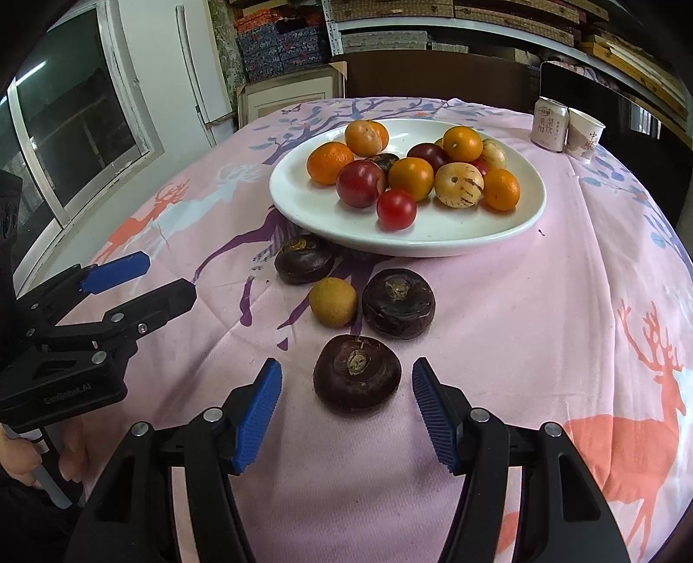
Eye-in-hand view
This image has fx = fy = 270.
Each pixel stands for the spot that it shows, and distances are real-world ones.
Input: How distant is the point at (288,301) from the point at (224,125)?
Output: Somewhere around 156.4 centimeters.
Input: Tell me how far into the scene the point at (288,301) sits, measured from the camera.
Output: The camera is 17.6 centimeters from the point at (288,301).
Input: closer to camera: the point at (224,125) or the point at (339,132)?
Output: The point at (339,132) is closest.
